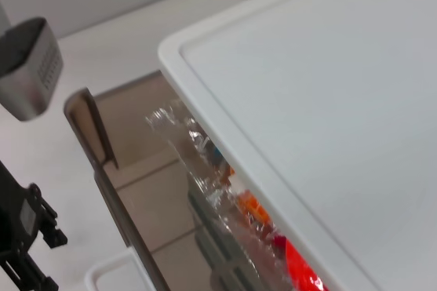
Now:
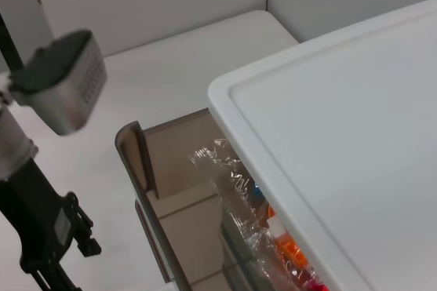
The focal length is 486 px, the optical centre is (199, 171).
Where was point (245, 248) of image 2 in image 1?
[208, 206]
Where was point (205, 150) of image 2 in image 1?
[161, 111]
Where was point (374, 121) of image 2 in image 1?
[326, 69]
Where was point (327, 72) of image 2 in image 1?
[278, 25]
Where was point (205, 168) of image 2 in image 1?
[163, 129]
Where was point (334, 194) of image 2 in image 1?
[289, 140]
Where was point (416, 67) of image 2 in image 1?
[366, 13]
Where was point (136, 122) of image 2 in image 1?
[86, 89]
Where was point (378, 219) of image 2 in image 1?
[333, 161]
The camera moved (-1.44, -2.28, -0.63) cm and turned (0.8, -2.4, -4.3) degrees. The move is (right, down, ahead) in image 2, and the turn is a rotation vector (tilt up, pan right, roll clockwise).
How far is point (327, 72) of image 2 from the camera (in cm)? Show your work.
In image 1: (278, 25)
Lens distortion: small
Corrected for the turn = (278, 25) rotated by (-0.8, 2.4, 4.3) degrees = (309, 38)
Parallax in y = 38 − 72 = -34 px
Pixels from centre = 38 − 171 = -133 px
Depth = (focal length × move down − pixels from centre × move ahead) ÷ parallax = (486 × (-2.28) − (-133) × (-0.63)) ÷ (-34) = (-1108.08 − 83.79) ÷ (-34) = -1191.87 ÷ (-34) = 35.1 cm
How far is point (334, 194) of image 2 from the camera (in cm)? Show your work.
In image 1: (289, 140)
Lens distortion: small
Corrected for the turn = (289, 140) rotated by (-0.8, 2.4, 4.3) degrees = (312, 154)
Parallax in y = 154 − 194 = -40 px
Pixels from centre = 154 − 171 = -17 px
Depth = (focal length × move down − pixels from centre × move ahead) ÷ parallax = (486 × (-2.28) − (-17) × (-0.63)) ÷ (-40) = (-1108.08 − 10.71) ÷ (-40) = -1118.79 ÷ (-40) = 28.0 cm
